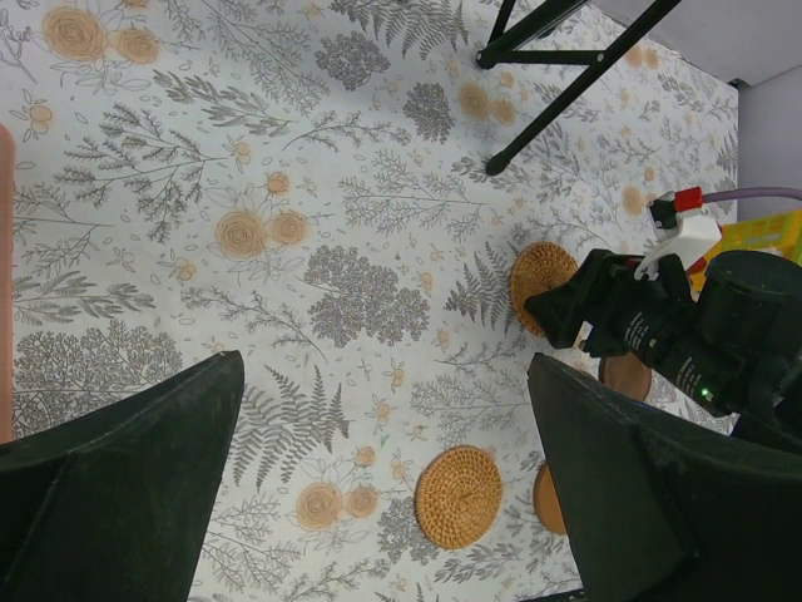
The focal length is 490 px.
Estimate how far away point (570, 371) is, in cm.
12.3
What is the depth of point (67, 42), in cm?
35.1
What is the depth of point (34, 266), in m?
0.335
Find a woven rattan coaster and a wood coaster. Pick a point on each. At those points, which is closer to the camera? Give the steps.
Woven rattan coaster: pixel (458, 494), depth ≈ 47.8 cm
Wood coaster: pixel (546, 504), depth ≈ 53.3 cm
Depths: 47.8 < 53.3
Closer: woven rattan coaster
